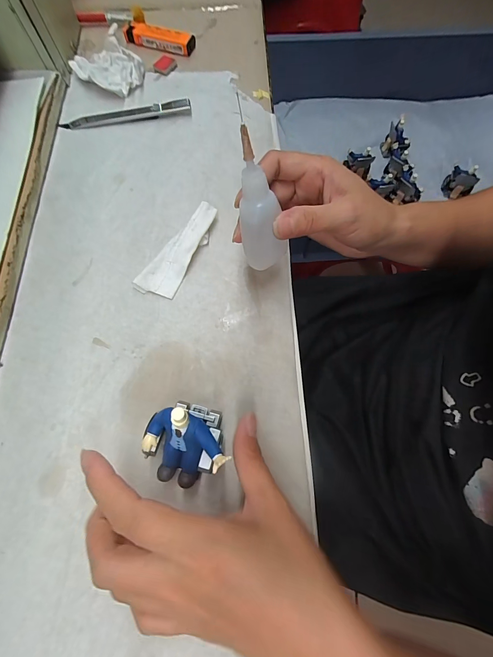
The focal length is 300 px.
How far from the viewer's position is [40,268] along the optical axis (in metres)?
0.26

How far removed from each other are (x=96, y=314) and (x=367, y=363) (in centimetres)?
26.6

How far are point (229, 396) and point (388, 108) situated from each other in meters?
0.76

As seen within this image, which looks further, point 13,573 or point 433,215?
point 433,215

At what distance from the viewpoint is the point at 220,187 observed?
0.939ft

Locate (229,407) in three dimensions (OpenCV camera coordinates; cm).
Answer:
(-1.2, 5.8, 22.1)

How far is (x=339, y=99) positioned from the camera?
2.133ft

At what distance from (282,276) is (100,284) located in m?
0.15

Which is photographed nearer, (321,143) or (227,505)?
(227,505)

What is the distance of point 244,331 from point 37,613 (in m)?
0.22

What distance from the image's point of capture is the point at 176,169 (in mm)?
294

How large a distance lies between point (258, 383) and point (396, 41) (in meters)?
0.73

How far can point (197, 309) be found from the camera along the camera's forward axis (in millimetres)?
247

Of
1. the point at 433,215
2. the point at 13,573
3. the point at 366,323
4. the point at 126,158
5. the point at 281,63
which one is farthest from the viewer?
the point at 281,63

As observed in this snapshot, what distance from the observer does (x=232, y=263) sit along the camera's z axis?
0.853ft

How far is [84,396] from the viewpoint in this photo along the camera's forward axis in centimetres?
22.4

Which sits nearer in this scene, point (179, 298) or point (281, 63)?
point (179, 298)

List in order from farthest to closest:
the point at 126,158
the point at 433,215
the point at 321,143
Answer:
the point at 321,143 → the point at 126,158 → the point at 433,215

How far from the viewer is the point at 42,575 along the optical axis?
18.9 centimetres

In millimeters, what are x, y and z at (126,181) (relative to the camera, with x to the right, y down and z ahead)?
(-115, -140, 291)

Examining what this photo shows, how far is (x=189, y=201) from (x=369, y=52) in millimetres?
587

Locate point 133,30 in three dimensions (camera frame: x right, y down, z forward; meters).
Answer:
(-0.128, -0.338, 0.346)

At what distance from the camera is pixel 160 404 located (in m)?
0.22
